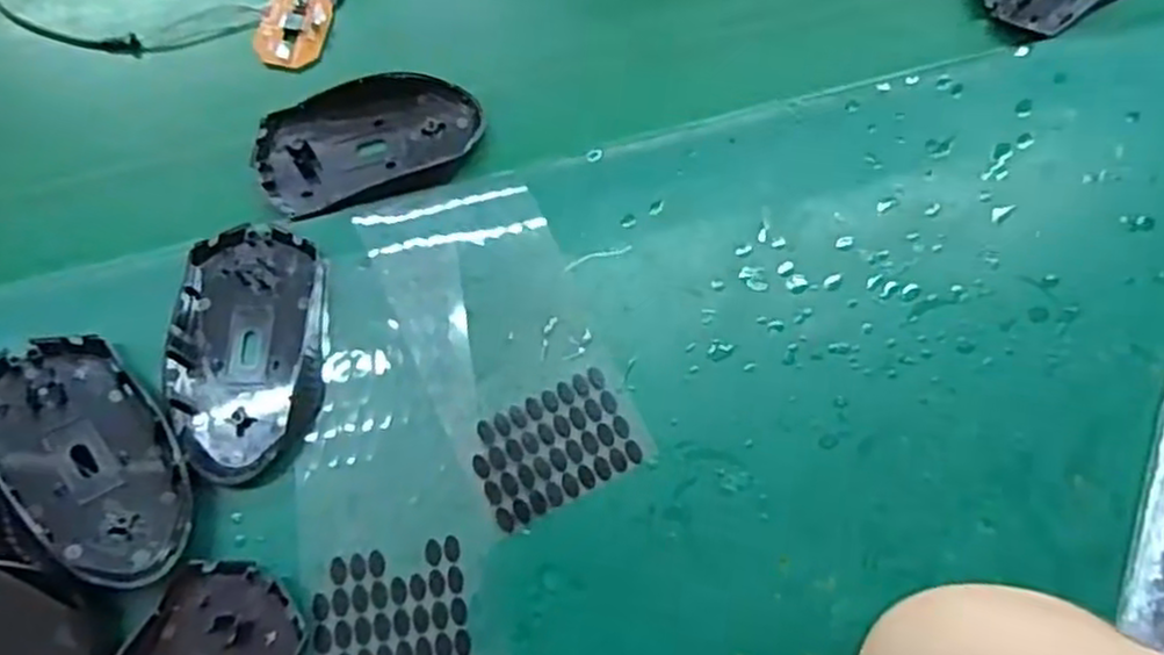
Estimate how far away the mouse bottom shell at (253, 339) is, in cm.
37.3
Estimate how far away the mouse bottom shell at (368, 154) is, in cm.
42.2
